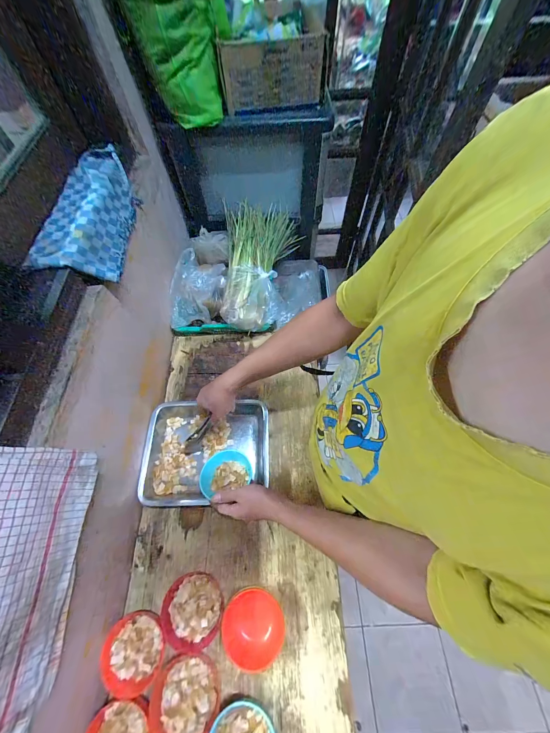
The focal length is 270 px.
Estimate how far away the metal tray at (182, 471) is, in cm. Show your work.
Endpoints: (142, 457), (269, 456)
True span ≈ 31.8 cm
Apparent span = √((269 − 142)² + (457 − 456)²) = 127 px
Depth = focal length × true span ÷ apparent span = 270 × 31.8 ÷ 127 = 67.6 cm
